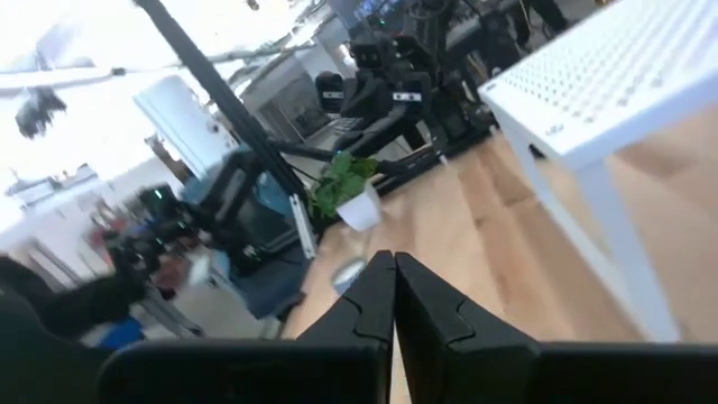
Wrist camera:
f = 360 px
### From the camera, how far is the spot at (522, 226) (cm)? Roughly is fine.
41 cm or so.

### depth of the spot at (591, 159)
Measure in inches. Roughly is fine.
Looks like 7 in.

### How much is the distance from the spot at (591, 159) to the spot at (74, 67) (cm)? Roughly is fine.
My estimate is 425 cm.

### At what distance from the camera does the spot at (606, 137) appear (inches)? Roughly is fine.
The spot at (606, 137) sits about 7 in away.

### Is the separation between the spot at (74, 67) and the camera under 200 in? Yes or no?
Yes

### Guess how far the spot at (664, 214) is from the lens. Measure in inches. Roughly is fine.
12 in.

